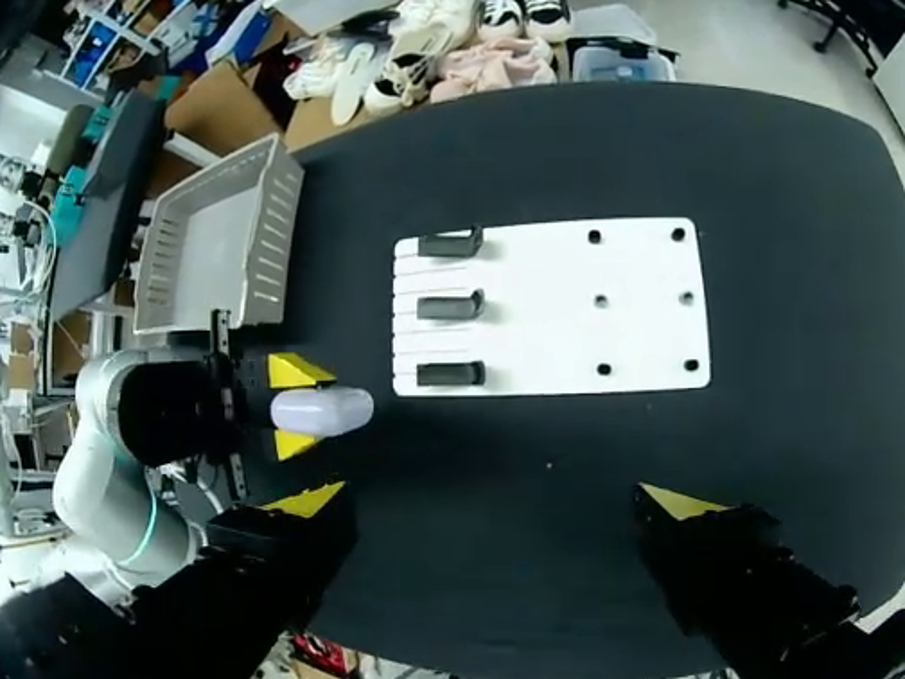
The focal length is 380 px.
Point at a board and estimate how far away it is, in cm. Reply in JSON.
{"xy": [632, 322], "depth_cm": 32.0}
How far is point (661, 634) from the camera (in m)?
0.29
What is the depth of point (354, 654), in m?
1.04
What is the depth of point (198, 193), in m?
0.44
